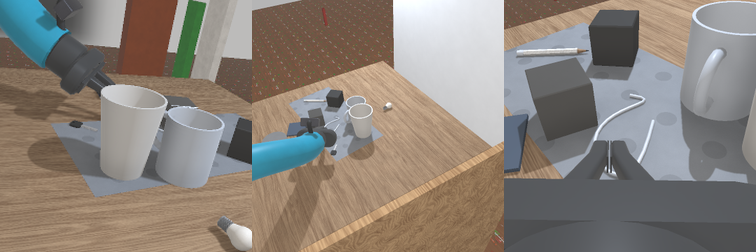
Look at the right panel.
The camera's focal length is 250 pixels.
is the pencil on the gripper's right side
(Y/N)

N

What's the tool-frame vertical offset between the gripper's line and the mug at (735, 64)? No need to be exact.

Up by 54 mm

What's the approach distance from the fingertips to the mug at (735, 64)? No need to be exact.

46 mm

The distance from the gripper fingertips to the block at (563, 98) is what? No need to be exact.

68 mm

Which way must you shift to be aligned with the mug at (735, 64): left or right?

Right

